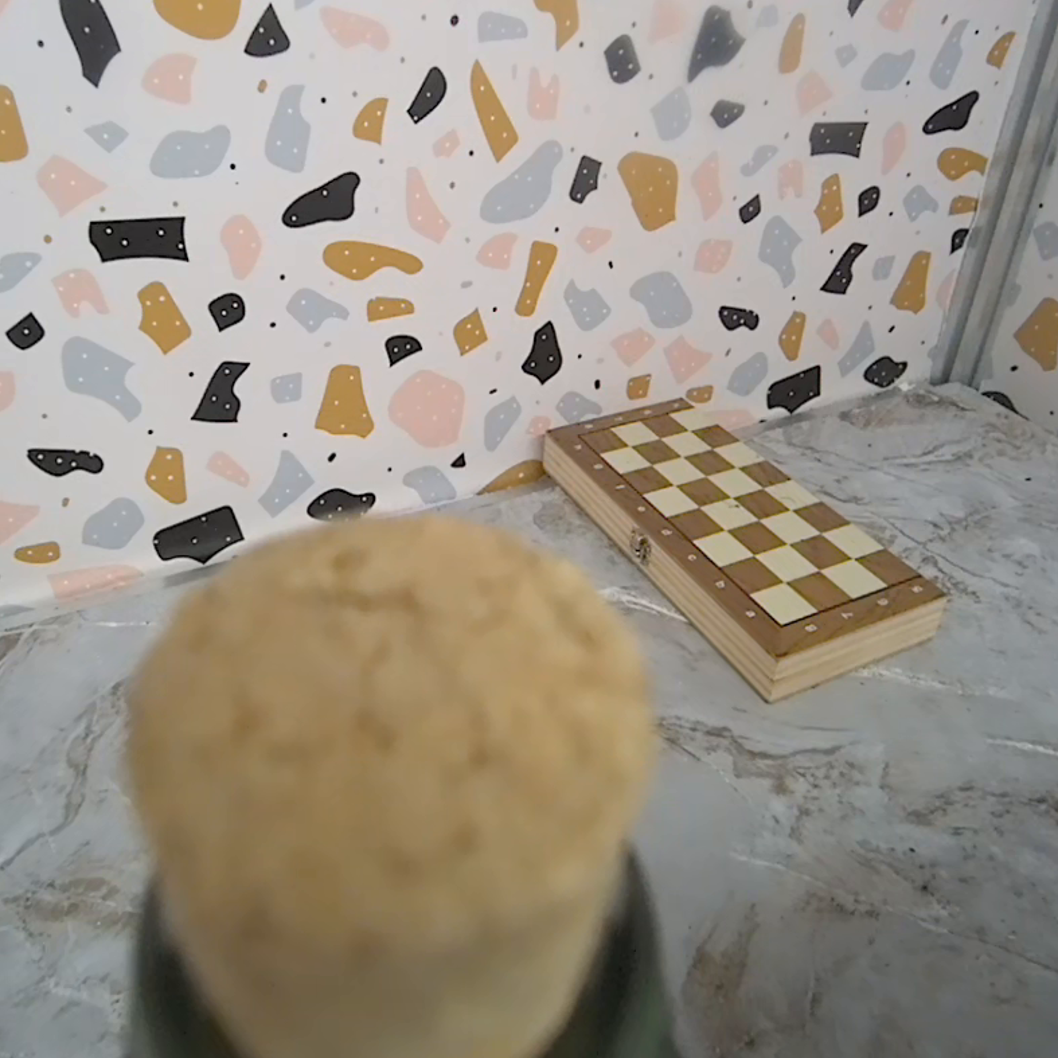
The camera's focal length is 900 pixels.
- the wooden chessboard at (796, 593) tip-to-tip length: 24 cm
